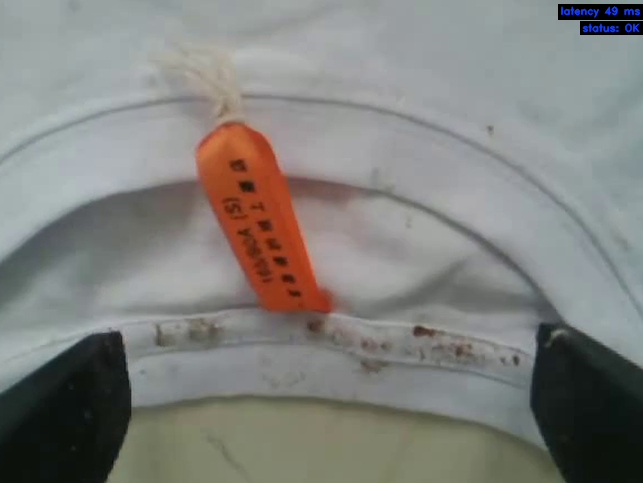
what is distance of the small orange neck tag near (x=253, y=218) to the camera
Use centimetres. 11.9 cm.
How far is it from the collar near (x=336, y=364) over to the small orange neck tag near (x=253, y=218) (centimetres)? 5.1 cm.
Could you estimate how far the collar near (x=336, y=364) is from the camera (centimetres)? 14.8 cm.
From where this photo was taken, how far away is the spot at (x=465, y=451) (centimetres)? 15.6 cm.
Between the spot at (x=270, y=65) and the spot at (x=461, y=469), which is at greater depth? The spot at (x=461, y=469).
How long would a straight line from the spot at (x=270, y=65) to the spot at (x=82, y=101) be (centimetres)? 4.5 cm.
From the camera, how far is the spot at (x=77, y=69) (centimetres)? 12.6 cm.
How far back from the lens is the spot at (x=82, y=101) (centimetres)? 12.8 cm.
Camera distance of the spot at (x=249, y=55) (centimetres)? 12.2 cm.
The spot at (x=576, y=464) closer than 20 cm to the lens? Yes.
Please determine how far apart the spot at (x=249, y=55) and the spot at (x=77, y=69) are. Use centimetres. 4.0 cm.
